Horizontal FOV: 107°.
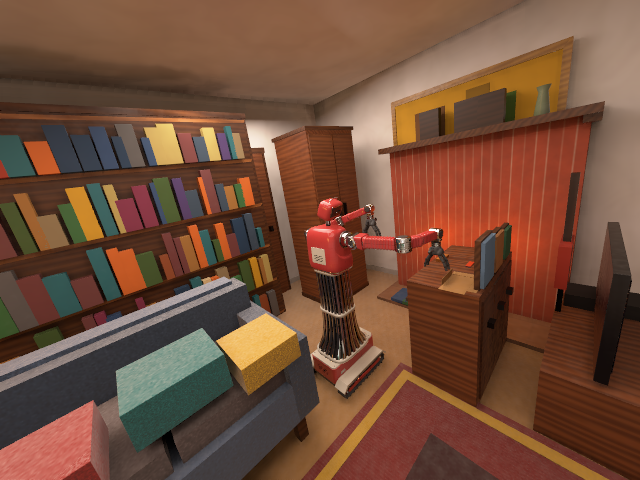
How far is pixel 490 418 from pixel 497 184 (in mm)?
1875

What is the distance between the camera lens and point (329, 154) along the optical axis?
2.75 m

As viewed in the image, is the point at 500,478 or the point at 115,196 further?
the point at 115,196

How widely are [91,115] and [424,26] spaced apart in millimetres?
2845

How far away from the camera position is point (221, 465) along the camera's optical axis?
1169 mm

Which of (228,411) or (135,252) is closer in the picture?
(228,411)

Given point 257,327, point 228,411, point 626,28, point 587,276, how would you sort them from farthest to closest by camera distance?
point 587,276, point 626,28, point 257,327, point 228,411

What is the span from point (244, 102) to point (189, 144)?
4.623 ft

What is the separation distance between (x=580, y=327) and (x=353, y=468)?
5.656 feet

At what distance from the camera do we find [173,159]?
2.12 meters

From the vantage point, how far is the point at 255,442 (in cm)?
129.0

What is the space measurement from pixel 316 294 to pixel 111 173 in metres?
2.48

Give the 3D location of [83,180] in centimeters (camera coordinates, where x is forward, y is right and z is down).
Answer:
(180.0, -178.8, -45.0)

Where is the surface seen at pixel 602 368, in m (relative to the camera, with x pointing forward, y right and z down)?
(1.176, 1.395, 0.635)

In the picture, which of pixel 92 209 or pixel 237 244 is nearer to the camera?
pixel 92 209

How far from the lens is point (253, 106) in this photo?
3.29 metres

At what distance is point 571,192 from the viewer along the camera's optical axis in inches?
60.04

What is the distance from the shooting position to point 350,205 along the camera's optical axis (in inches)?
121.54

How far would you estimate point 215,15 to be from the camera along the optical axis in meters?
1.59

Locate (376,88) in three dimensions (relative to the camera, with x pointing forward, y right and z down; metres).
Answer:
(3.103, 0.736, -1.974)

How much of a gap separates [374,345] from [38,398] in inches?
89.37

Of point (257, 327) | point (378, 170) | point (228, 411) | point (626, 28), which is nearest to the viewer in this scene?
point (228, 411)

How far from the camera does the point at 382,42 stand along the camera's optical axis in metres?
2.29
